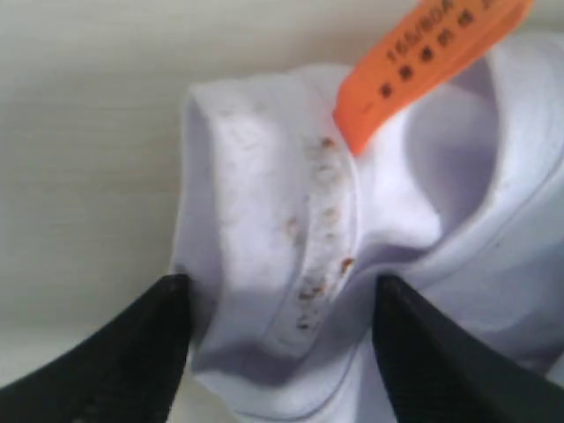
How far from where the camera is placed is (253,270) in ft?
0.318

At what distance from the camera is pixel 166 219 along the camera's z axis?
0.120m

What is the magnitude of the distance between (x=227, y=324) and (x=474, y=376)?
55 mm

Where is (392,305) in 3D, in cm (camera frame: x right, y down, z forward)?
(2.7, 2.7, 10.4)

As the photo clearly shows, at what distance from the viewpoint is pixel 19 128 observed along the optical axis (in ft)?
0.345

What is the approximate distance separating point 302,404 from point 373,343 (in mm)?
25

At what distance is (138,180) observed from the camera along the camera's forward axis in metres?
0.115

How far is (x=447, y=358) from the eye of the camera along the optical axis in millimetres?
78

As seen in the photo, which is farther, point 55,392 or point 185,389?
point 185,389

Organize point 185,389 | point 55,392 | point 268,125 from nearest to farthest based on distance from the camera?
point 55,392, point 268,125, point 185,389

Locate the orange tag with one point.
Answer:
(423,61)

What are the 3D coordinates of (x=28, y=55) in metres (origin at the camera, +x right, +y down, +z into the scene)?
(-0.058, -0.032, 0.101)

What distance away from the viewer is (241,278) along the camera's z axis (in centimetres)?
9.7

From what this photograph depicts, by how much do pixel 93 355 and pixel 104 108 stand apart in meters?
0.059

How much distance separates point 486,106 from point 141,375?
0.096 meters

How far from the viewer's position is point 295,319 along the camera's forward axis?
0.104 m

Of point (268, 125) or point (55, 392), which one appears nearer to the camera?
point (55, 392)

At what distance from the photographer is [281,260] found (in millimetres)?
97
